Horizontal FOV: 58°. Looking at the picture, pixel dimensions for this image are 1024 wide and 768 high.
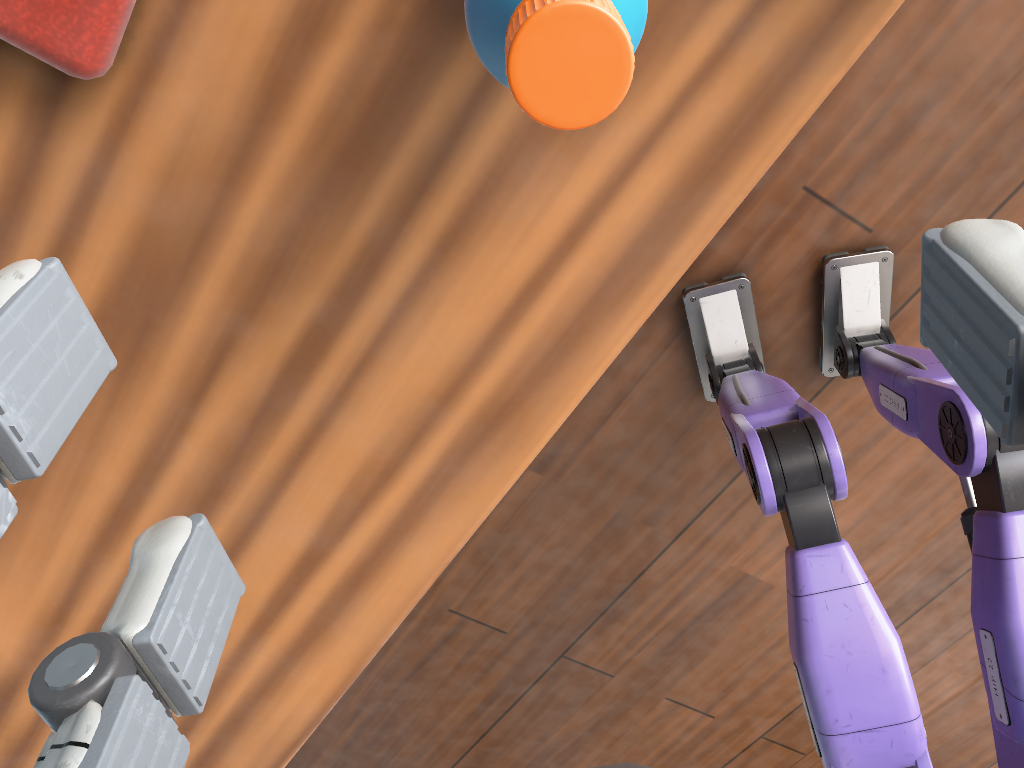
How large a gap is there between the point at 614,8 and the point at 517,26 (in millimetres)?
25

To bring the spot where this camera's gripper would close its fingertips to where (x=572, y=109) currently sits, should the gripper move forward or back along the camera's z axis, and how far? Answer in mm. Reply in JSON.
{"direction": "forward", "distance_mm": 79}

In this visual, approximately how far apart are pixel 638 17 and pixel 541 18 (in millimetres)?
62

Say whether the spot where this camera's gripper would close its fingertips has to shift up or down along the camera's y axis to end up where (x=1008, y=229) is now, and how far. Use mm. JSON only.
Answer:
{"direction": "up", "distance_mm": 19}

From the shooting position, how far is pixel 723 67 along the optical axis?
1.400ft

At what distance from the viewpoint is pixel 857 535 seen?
166.8cm

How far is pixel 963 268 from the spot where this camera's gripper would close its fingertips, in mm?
67

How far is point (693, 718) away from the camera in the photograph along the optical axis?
1962 millimetres

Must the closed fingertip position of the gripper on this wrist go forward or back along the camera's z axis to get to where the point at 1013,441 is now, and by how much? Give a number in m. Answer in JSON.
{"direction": "back", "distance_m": 0.028}

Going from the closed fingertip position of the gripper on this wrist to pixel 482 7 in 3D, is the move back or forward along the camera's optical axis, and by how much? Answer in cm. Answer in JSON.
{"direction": "forward", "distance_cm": 11.3}

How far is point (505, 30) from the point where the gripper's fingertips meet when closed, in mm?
141

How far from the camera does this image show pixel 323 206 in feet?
1.52

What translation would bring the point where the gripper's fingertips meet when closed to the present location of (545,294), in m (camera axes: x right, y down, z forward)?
(0.016, -0.045, 0.338)

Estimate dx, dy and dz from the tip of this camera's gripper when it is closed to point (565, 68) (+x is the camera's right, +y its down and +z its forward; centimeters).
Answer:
(1.1, -7.5, 7.4)

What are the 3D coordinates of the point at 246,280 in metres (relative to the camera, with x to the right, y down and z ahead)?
(-0.140, -0.054, 0.485)

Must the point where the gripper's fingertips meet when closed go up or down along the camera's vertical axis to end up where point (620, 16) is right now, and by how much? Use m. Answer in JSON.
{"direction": "up", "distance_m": 0.090}

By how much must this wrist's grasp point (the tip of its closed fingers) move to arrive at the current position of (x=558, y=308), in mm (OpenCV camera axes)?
(23, -38, 343)

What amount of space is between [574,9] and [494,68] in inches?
2.51

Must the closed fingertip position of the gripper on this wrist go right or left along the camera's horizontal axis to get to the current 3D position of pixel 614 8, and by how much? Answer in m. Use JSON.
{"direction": "right", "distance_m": 0.024}

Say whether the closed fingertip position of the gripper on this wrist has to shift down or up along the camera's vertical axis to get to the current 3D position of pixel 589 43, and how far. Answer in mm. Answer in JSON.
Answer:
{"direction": "up", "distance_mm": 80}
